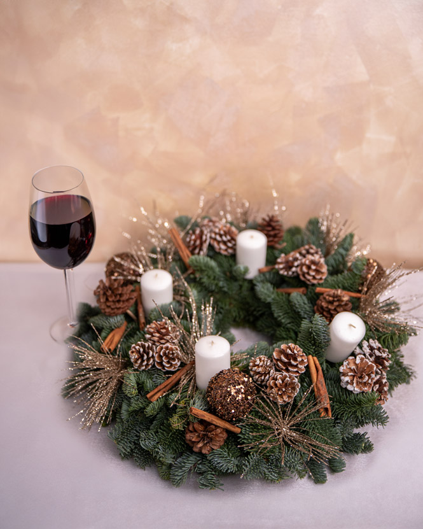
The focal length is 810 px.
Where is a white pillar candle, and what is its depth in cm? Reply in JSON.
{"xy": [210, 358], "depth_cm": 109.2}
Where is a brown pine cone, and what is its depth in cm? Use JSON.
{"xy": [205, 437], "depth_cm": 107.7}
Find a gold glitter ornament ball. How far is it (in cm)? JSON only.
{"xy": [231, 394], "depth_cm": 108.0}
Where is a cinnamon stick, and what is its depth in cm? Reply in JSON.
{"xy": [319, 386], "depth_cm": 112.8}
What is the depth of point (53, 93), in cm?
135.6
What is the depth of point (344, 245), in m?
1.348
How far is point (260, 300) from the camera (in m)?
1.324
